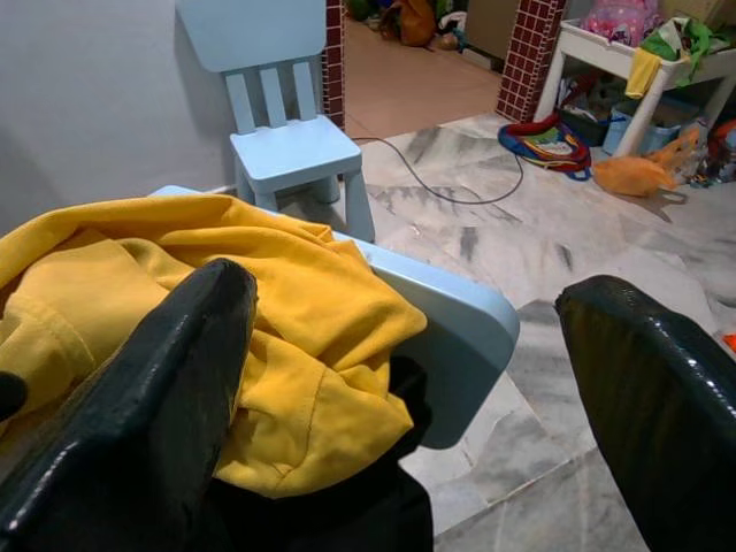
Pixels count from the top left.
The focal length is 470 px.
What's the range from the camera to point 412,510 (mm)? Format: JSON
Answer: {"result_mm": 276}
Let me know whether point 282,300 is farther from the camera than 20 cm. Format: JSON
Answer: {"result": true}
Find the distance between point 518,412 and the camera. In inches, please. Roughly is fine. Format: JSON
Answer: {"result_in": 38}
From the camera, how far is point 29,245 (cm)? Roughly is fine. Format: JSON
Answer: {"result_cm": 25}
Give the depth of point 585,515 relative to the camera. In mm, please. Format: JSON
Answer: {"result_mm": 832}
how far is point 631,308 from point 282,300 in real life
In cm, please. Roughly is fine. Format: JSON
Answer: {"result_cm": 23}
